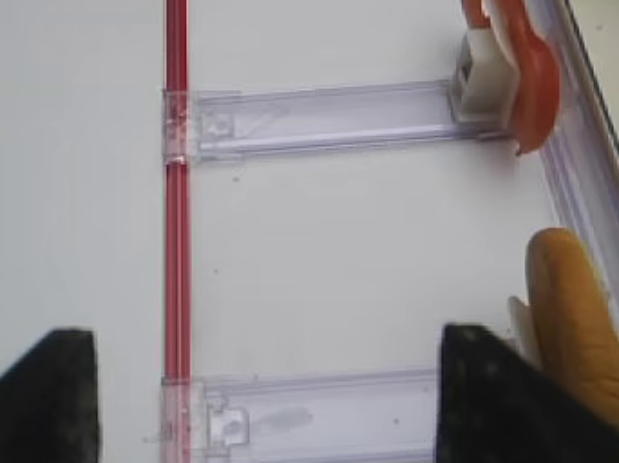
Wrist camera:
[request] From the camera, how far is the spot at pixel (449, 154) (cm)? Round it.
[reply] 40 cm.
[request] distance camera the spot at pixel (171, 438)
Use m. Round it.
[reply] 0.33 m.
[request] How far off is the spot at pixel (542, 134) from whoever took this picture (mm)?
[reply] 362 mm.
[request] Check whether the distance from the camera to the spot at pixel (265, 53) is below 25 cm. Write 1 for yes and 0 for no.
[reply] 0
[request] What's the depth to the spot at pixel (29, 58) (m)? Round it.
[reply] 0.43 m.
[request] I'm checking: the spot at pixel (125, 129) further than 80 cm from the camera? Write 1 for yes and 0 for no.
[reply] 0
